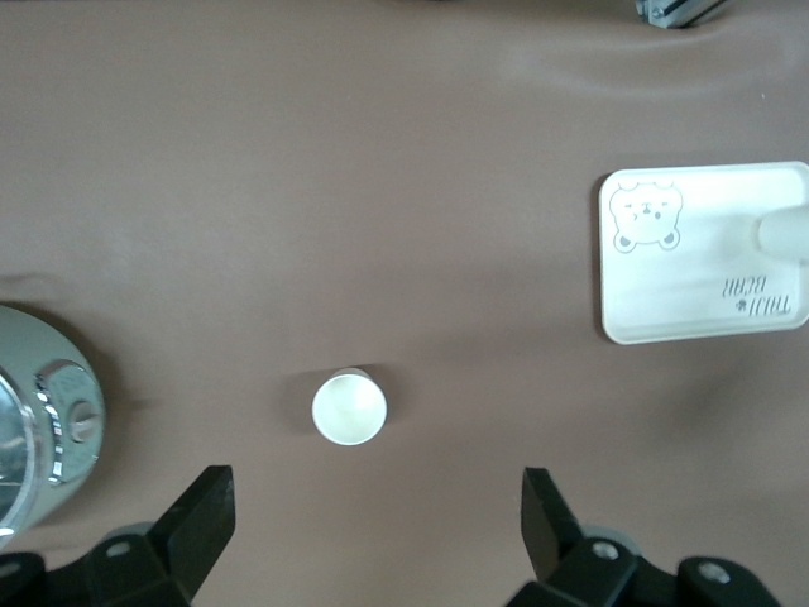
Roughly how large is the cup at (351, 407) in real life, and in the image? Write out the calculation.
True size ≈ 8.0 cm
Endpoints: (323, 435), (376, 383)
Apparent size = √((376 − 323)² + (435 − 383)²) = 74 px
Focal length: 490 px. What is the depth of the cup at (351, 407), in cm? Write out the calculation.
Distance = focal length × true size / apparent size = 490 × 8.0 / 74 = 53.0 cm
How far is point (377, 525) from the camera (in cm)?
62.3
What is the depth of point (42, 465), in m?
0.450
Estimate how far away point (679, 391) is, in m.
0.661
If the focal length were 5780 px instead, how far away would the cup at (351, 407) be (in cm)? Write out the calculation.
Distance = focal length × true size / apparent size = 5780 × 8.0 / 74 = 624.9 cm
